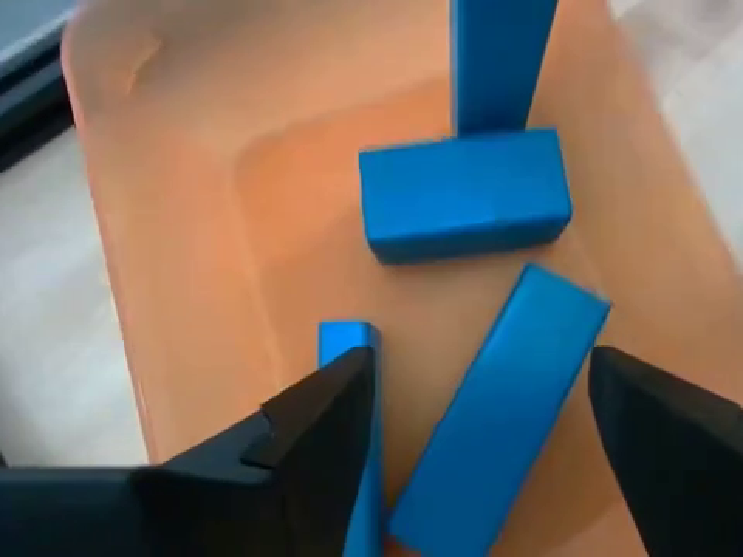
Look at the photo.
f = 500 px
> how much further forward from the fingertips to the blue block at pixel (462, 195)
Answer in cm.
5.1 cm
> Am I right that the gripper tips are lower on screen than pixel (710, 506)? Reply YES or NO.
NO
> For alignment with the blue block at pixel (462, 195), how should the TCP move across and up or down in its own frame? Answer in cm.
left by 0.3 cm / up by 2.9 cm
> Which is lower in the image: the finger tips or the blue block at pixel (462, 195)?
the finger tips
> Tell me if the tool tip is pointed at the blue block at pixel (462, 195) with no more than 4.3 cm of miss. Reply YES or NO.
YES
